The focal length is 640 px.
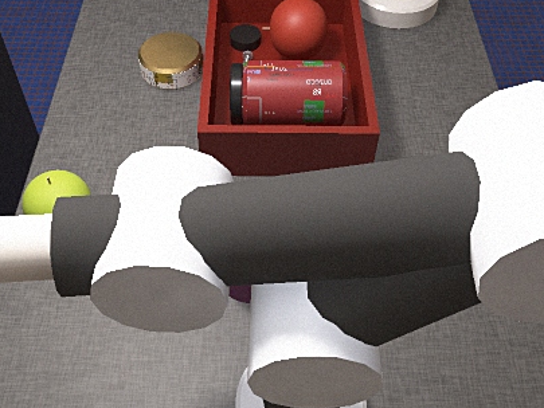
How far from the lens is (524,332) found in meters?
0.644

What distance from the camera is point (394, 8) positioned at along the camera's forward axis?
2.972 ft

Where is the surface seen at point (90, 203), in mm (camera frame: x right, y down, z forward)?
(-116, -1, 411)

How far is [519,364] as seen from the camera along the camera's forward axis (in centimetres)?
62.4

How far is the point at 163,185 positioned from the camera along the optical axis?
16.11 inches

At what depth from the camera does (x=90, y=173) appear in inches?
29.73

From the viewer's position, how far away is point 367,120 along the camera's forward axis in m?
0.719

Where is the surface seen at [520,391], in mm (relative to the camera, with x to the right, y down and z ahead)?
(231, 174, 608)

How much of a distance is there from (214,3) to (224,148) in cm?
23.8

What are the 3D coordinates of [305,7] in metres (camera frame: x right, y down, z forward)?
(0.043, -0.255, 0.820)

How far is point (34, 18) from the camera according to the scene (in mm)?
2329

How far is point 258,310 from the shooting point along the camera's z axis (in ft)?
1.384

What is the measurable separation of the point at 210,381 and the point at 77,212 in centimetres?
26.6

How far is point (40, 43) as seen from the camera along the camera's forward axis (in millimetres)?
2242
